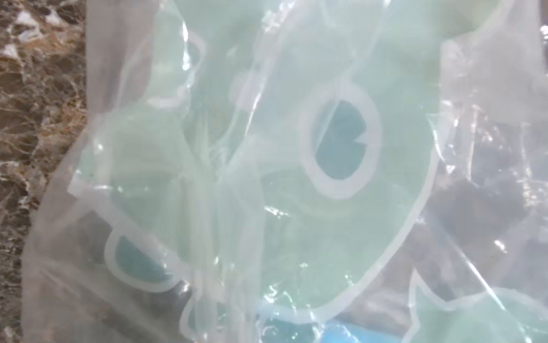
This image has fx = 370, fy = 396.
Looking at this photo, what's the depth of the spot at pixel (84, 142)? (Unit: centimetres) About 13.1cm
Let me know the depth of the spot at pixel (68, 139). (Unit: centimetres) About 12.7cm
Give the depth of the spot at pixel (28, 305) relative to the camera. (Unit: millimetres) About 116mm
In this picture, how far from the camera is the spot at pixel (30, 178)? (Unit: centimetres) About 12.0cm
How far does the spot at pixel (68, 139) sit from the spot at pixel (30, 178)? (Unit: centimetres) About 1.9cm
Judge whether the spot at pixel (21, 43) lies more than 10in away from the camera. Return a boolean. False
